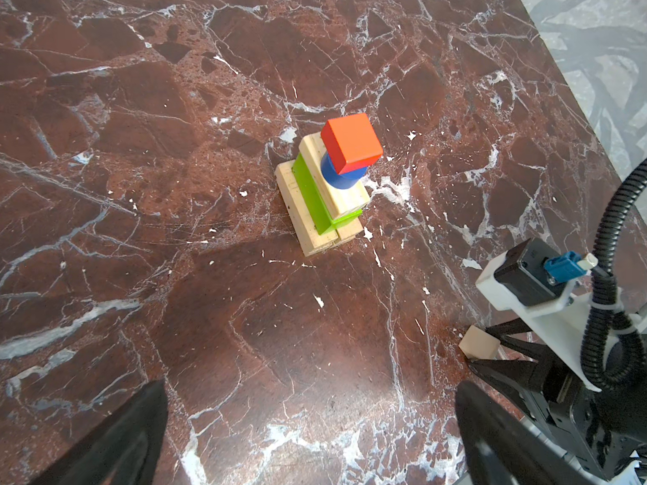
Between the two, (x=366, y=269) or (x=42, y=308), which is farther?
(x=366, y=269)

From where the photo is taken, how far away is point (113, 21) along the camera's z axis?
25.0 cm

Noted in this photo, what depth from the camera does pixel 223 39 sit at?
0.289 m

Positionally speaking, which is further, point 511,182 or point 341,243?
point 511,182

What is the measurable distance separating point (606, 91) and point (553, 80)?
0.096 meters

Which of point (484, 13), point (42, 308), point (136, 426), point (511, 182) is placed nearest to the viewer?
point (136, 426)

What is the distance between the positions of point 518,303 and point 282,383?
0.182 metres

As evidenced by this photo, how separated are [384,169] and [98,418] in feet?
1.038

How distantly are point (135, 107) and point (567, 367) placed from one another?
39.2 centimetres

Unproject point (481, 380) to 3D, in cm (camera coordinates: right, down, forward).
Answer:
(15.9, 13.0, 29.6)

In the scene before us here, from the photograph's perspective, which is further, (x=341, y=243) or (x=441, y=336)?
(x=441, y=336)

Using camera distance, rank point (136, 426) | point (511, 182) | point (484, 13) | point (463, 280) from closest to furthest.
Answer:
1. point (136, 426)
2. point (463, 280)
3. point (511, 182)
4. point (484, 13)

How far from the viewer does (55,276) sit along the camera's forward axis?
191 millimetres

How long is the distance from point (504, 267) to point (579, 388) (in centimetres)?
8.9

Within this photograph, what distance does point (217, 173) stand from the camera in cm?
25.1

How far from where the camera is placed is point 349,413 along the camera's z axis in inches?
9.48

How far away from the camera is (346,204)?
20.4 centimetres

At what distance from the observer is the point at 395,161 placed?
1.085 feet

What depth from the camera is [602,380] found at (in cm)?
18.6

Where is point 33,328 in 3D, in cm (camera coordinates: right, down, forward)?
(-19.1, 5.2, 18.1)

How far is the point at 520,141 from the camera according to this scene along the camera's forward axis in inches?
16.83

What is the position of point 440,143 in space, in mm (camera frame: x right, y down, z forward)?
(148, -118, 366)

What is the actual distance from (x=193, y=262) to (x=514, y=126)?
1.564 feet
